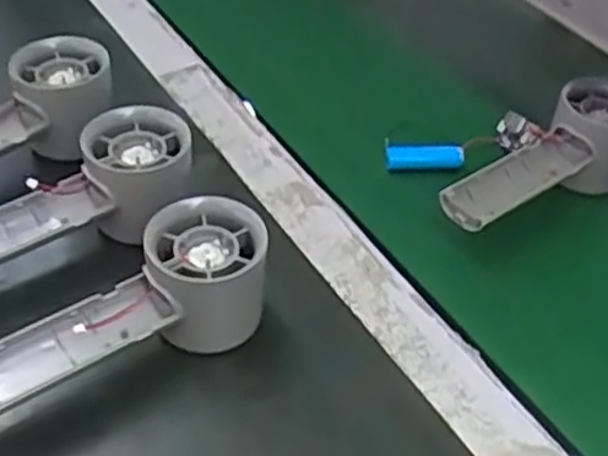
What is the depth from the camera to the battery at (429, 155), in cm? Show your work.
Edges: (385, 157), (464, 157)
True size across the line of sight ≈ 5.3 cm
Size in the image = 464 − 385 = 79 px
Focal length ≈ 800 px
Depth = focal length × true size / size in the image = 800 × 5.3 / 79 = 53.7 cm
